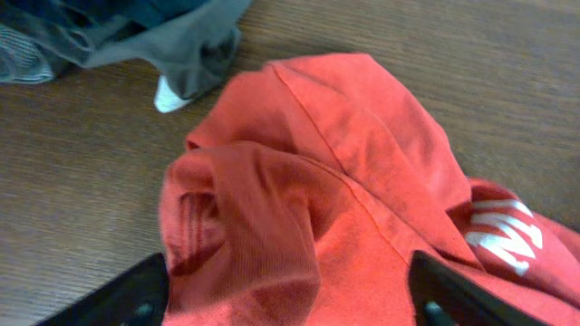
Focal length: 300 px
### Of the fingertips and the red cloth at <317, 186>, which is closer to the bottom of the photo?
The fingertips

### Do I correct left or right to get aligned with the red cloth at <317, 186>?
Right

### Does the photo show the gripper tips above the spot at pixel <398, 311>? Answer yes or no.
Yes

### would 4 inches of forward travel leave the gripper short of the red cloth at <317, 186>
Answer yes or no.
No

